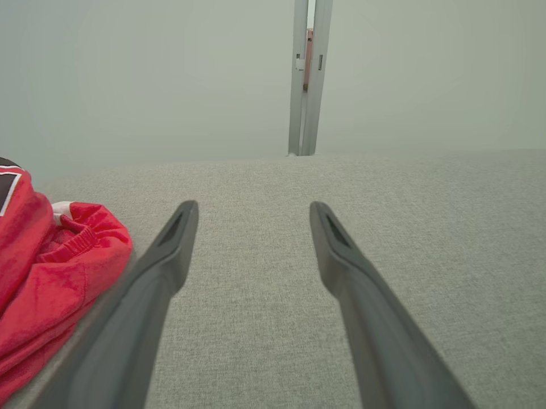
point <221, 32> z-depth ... 63cm
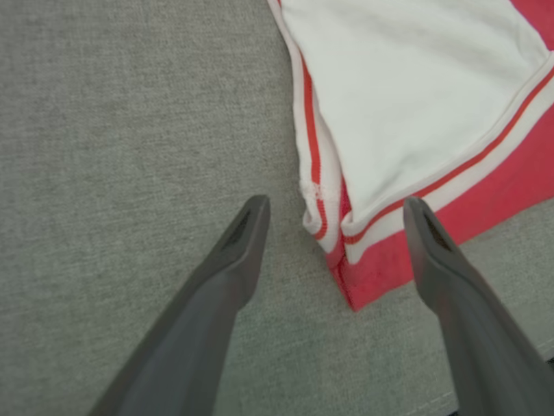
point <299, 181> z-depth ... 13cm
